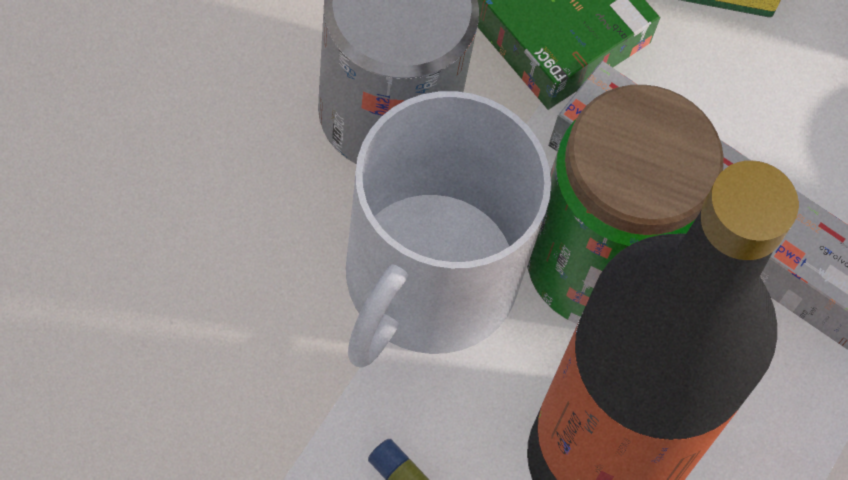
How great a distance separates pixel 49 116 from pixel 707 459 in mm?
379

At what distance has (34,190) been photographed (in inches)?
36.16

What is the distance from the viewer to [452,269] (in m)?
0.799

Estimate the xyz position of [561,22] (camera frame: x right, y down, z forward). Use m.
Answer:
(0.072, -0.115, 0.949)

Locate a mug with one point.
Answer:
(442, 208)

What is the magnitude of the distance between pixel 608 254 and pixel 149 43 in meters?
0.289

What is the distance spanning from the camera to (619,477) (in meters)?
0.789

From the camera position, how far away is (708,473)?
2.909ft

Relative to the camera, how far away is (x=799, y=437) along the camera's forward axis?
898 millimetres

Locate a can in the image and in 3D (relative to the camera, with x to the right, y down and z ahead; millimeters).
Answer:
(388,60), at (-17, -84, 839)

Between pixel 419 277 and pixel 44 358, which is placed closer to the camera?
pixel 419 277

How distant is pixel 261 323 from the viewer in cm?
90.0

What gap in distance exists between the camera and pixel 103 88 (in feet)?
3.100

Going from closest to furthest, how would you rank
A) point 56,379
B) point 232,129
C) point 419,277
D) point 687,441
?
point 687,441 < point 419,277 < point 56,379 < point 232,129

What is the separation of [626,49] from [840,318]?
0.604 ft

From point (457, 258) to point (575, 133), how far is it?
0.437 feet

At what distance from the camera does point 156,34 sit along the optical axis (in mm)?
960

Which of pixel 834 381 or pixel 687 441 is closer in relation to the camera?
pixel 687 441

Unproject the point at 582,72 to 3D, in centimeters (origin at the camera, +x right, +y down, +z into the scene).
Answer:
(8.3, -8.8, 94.5)
